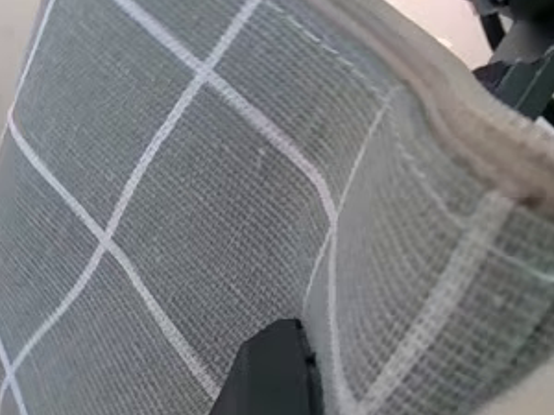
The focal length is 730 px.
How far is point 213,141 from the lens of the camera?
0.357 ft

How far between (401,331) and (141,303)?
0.06m

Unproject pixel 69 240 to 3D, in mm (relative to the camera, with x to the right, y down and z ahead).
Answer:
(-39, 6, 135)

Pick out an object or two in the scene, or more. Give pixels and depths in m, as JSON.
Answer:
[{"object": "grey plaid pouch", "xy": [176, 251], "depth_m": 0.110}]

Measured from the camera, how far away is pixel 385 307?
0.206 feet

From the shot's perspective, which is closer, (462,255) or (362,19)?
(462,255)

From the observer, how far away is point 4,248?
0.524 feet

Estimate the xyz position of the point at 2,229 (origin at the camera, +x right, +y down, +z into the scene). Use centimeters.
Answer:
(-6.2, 0.5, 16.2)

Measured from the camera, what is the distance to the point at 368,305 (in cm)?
6.4

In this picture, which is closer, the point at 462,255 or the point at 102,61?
the point at 462,255

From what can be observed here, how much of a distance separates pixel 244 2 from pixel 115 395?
0.207 feet

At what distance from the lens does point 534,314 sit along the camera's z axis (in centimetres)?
5.9

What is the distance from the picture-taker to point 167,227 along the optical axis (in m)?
0.11

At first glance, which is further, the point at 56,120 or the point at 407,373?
the point at 56,120

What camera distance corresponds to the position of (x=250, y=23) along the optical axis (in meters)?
0.11

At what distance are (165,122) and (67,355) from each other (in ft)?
0.15

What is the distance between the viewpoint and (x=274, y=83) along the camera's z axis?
0.334 feet

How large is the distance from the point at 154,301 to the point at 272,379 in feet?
0.14
